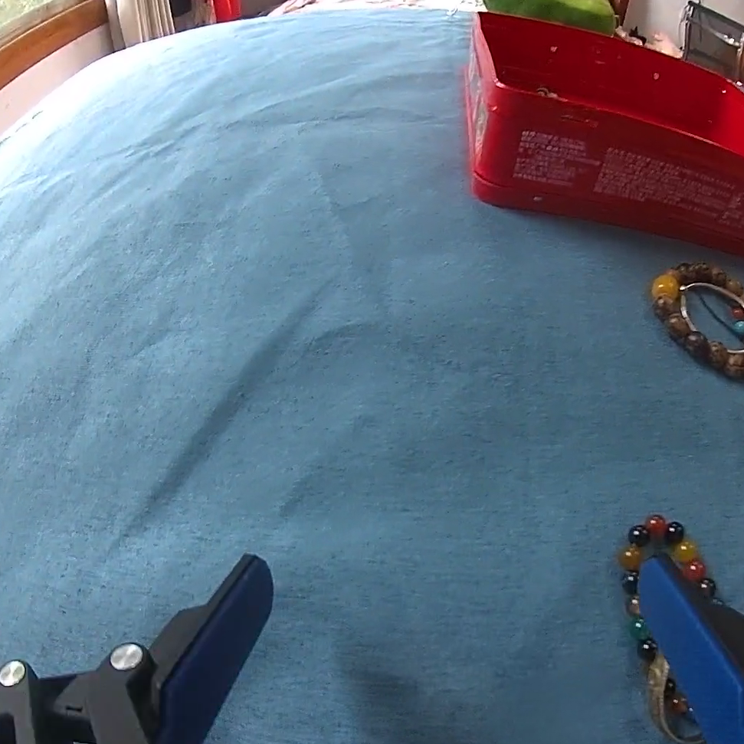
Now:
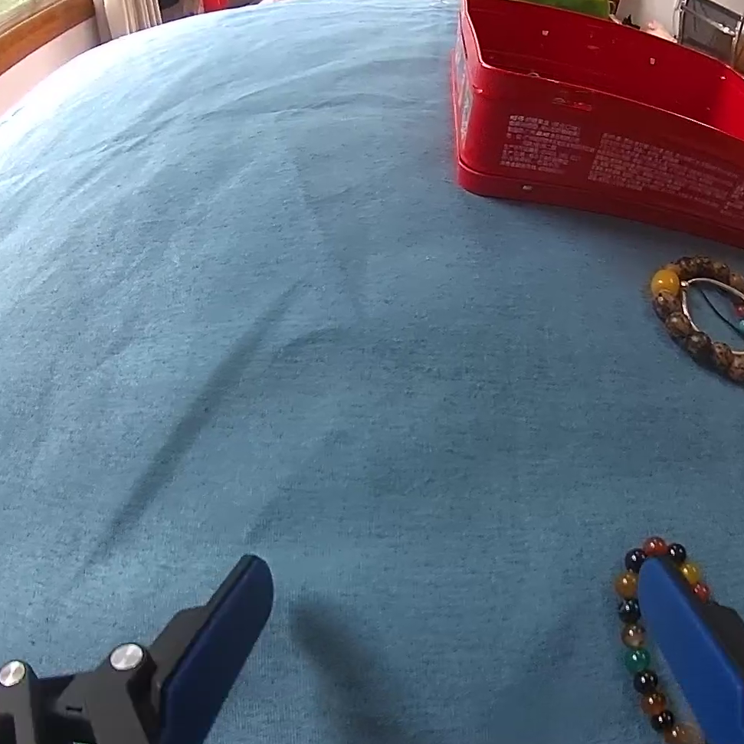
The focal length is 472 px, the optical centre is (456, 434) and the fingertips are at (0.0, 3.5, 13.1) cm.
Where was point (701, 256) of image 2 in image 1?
[700, 262]
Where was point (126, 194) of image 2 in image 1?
[157, 197]
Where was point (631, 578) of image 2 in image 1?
[634, 551]
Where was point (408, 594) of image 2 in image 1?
[429, 562]
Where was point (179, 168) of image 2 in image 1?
[208, 174]
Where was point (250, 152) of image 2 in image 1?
[275, 161]
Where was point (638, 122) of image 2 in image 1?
[641, 137]
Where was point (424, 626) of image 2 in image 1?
[444, 591]
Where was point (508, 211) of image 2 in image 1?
[520, 221]
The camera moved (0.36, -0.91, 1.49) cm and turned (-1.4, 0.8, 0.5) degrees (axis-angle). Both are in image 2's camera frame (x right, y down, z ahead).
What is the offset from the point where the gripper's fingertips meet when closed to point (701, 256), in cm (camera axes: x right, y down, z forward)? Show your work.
In image 1: (700, 262)
Lens distortion: too large to triangulate
Estimated depth ≈ 20.3 cm
Right of the camera ≈ 12.4 cm
Down from the camera ≈ -9.0 cm
From the fingertips = (right, down, depth) - fingertips = (12.4, -9.0, 20.3) - (0.0, 3.5, 13.1) = (12.4, -12.5, 7.2) cm
Between the fingers? no
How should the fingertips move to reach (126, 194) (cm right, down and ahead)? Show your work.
In image 1: (157, 197)
Lens distortion: too large to triangulate
Estimated depth ≈ 19.1 cm
Right of the camera ≈ -18.6 cm
Down from the camera ≈ -13.5 cm
From the fingertips = (right, down, depth) - fingertips = (-18.6, -13.5, 19.1) - (0.0, 3.5, 13.1) = (-18.6, -17.0, 6.0) cm
Between the fingers? no
